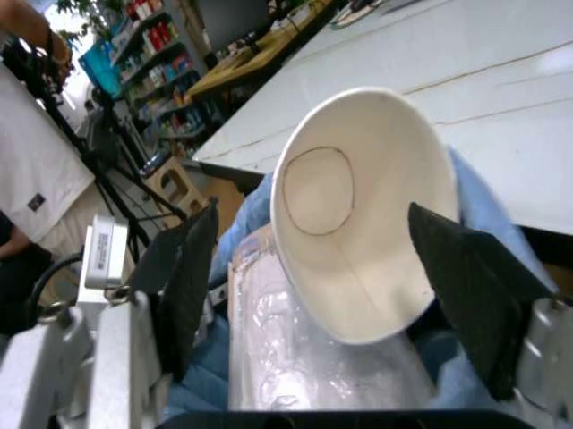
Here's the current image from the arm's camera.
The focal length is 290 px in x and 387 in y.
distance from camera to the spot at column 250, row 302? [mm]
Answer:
I'd estimate 211 mm.
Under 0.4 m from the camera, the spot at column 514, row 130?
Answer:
Yep
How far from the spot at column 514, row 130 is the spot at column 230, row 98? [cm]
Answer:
approx 245.7 cm
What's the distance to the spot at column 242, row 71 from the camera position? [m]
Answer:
Its depth is about 1.580 m.
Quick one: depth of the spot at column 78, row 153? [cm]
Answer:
The camera is 103.9 cm from the spot at column 78, row 153.
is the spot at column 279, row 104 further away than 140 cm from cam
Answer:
Nope
